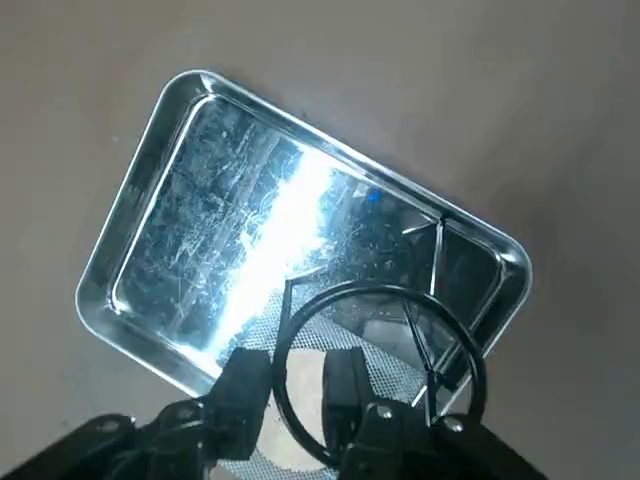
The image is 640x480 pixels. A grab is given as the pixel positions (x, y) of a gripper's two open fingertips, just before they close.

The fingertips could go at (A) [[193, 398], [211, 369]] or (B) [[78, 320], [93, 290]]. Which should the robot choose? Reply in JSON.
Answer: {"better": "A", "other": "finger_hits_object"}

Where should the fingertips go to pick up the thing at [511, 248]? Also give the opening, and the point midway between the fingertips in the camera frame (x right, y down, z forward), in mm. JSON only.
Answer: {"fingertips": [[267, 55], [269, 162]], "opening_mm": 68, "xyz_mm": [-36, -88, 254]}

